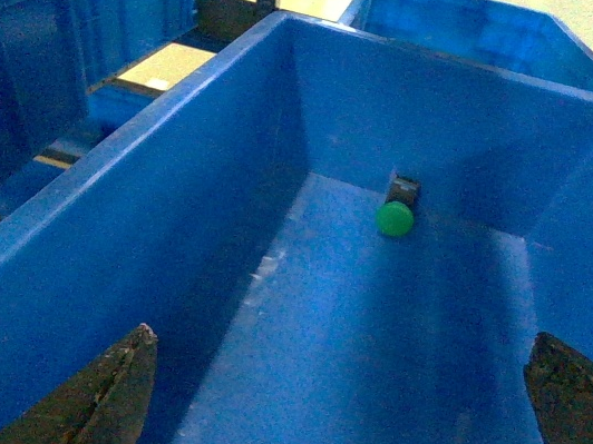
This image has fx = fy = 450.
the green button near x=392, y=217 camera depth ... 45.2 centimeters
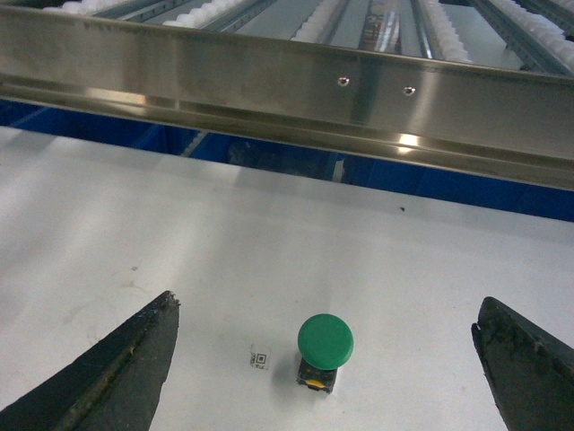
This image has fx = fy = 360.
the green button near x=325, y=339 camera depth ... 24.3 centimeters
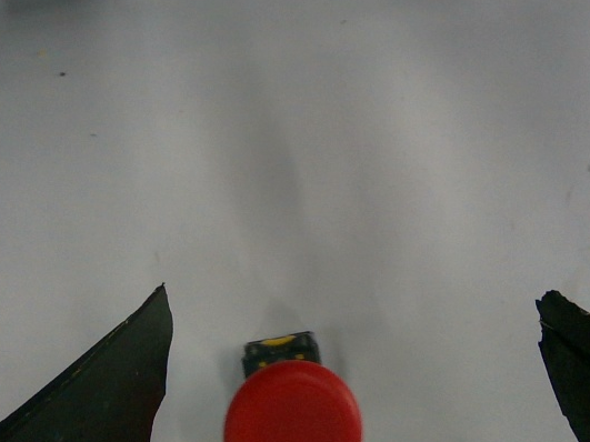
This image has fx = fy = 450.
the spot at x=93, y=64 camera depth ... 21.5 centimeters
